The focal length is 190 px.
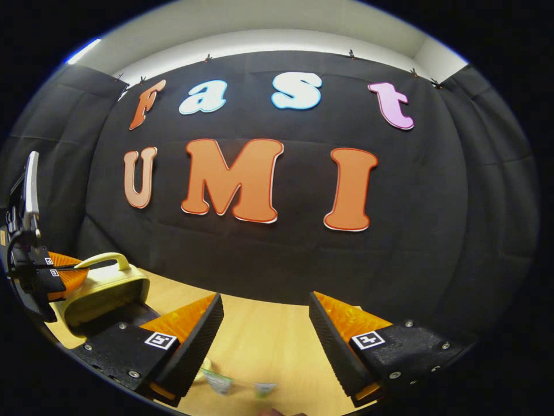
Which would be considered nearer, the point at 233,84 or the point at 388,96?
the point at 388,96

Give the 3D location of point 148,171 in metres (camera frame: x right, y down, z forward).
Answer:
(-0.556, -0.185, 0.656)

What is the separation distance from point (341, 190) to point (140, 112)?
1.08 metres

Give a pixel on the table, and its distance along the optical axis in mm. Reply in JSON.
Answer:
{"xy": [262, 346], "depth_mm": 381}

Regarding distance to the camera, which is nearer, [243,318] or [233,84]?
[243,318]

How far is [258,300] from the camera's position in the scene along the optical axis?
0.66 m

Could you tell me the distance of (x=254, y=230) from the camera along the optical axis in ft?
2.05

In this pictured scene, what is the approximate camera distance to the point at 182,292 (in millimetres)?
619

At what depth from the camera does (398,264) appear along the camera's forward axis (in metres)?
0.57

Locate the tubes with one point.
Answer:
[220, 381]

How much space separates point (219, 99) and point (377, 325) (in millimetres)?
841

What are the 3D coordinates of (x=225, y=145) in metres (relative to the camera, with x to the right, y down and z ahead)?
(-0.178, -0.255, 0.610)

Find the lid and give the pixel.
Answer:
(103, 292)

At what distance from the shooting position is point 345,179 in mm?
572

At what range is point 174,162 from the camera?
63.8cm

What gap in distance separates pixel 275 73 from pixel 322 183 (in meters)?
0.55

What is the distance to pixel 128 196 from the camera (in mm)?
689

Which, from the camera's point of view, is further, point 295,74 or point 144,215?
point 144,215

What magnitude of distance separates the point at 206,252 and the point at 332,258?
0.47 meters

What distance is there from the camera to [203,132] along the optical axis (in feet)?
2.04
